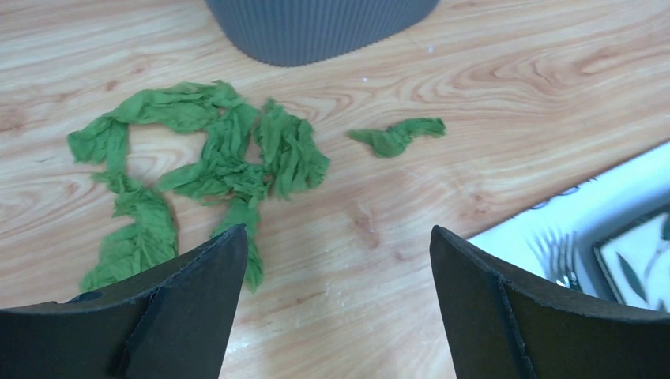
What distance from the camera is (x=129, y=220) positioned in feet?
0.75

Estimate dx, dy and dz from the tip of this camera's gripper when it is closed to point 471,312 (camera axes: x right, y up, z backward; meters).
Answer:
(0.040, -0.018, 0.048)

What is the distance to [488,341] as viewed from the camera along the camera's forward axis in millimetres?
90

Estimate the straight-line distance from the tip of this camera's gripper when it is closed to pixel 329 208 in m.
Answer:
0.10

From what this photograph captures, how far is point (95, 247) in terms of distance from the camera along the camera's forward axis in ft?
0.73

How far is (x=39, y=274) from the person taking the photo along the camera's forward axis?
21.5 cm

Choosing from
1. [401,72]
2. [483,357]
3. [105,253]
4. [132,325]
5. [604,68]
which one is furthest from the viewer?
[604,68]

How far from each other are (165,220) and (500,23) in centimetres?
31.3

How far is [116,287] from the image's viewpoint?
0.08 metres

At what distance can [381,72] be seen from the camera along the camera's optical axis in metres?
0.27

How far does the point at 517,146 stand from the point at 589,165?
6.5cm

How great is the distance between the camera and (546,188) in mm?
272

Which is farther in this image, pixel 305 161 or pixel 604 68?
pixel 604 68

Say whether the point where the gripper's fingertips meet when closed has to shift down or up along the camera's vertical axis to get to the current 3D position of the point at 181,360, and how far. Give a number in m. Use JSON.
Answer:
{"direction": "down", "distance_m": 0.026}

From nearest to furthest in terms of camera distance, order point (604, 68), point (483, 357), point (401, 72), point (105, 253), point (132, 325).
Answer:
point (132, 325) < point (483, 357) < point (105, 253) < point (401, 72) < point (604, 68)

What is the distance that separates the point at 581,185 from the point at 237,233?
0.886 feet

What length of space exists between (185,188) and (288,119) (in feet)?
0.28

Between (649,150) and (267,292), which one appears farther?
(649,150)

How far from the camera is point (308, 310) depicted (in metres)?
0.23

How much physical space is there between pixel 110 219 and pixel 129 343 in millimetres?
197

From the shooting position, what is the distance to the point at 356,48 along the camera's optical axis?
272 millimetres

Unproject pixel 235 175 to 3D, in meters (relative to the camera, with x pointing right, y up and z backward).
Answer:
(-0.071, 0.011, -0.228)

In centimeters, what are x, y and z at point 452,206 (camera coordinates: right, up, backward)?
(8.4, -1.0, -25.9)

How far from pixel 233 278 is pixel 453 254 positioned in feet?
0.26

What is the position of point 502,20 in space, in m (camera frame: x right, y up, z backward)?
(0.143, 0.152, -0.299)

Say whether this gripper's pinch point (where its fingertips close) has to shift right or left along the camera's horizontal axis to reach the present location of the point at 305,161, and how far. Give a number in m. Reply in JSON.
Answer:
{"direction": "left", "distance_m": 0.023}

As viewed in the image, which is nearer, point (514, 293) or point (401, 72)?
point (514, 293)
